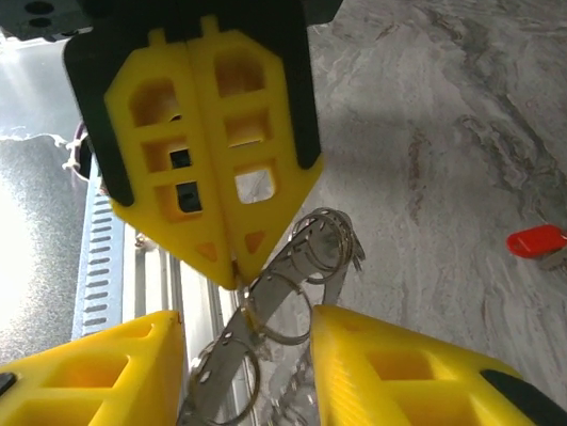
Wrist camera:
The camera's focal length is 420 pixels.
Find the depth of the red key at [536, 238]. Measure in m. A rough figure will do.
=> 0.34 metres
The red key at [536, 238], left of the hand or right of it?
=> Right
